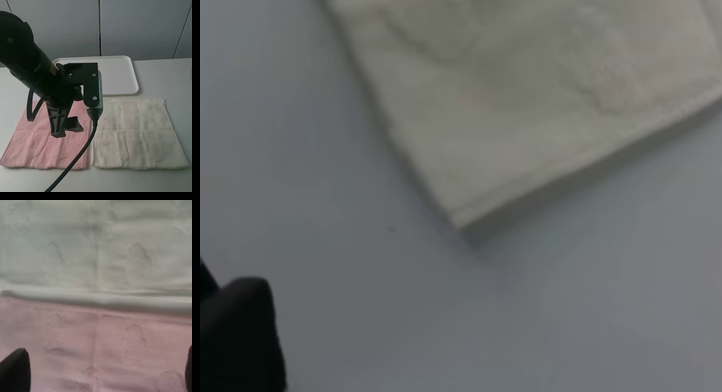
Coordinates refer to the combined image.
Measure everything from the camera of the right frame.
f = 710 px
The distance from the fingertips to the cream towel seen at (x=568, y=5) is 0.154 m.
